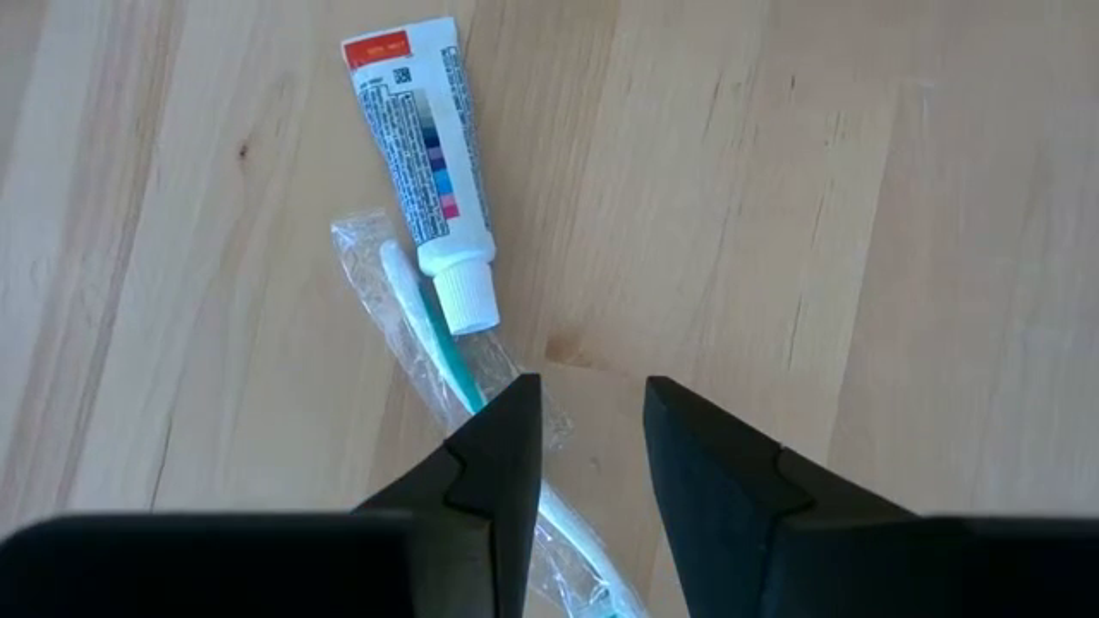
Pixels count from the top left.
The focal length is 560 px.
Edge to edge, the white cap spans 16 mm.
In this image, the depth of the white cap is roughly 163 mm.
Going straight from the white cap at pixel (464, 282) to the small white tube at pixel (402, 59) covers 77 mm.
